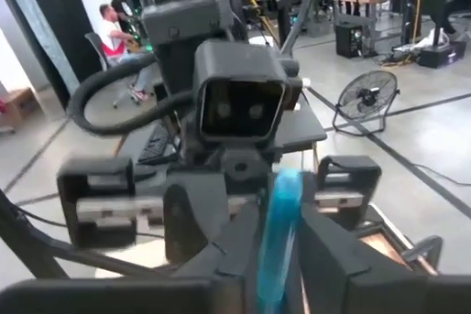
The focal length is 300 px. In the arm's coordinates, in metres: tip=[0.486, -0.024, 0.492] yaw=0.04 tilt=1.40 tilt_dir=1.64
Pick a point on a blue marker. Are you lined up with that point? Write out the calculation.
Blue marker: at (283, 216)
Where the gripper would land if lowered vertically: (277, 216)
Error right in the picture ≈ 0.002 m
Error up in the picture ≈ -0.006 m
Picture right, in the arm's axes = (cos(yaw), sin(yaw)) = (cos(0.04), sin(0.04)) = (0.999, 0.040)
Picture up, in the arm's axes = (-sin(yaw), cos(yaw)) = (-0.040, 0.999)
Move = error right · picture right + error up · picture up = 0.002 · (0.999, 0.040) + (-0.006) · (-0.040, 0.999) = (0.002, -0.006) m
New position = tip + move = (0.486, -0.024) + (0.002, -0.006) = (0.488, -0.030) m
Length of the move = √(0.002² + (-0.006)²) = 0.006 m
Lined up (within 0.02 m)? 0.006 < 0.02, so yes
